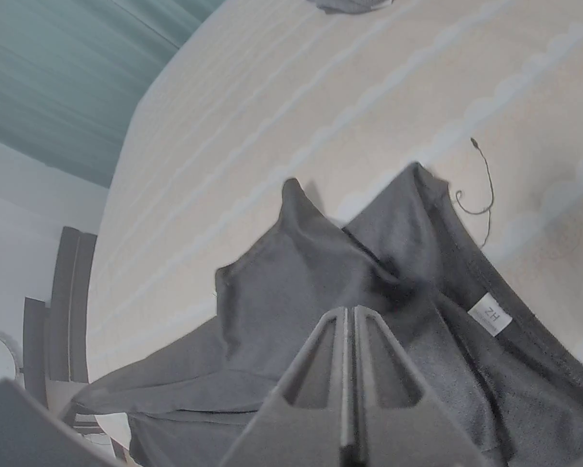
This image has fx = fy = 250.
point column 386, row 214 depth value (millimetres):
150
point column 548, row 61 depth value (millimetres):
84
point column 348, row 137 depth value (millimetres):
189
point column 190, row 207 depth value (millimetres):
347
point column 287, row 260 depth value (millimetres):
185
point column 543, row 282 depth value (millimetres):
89
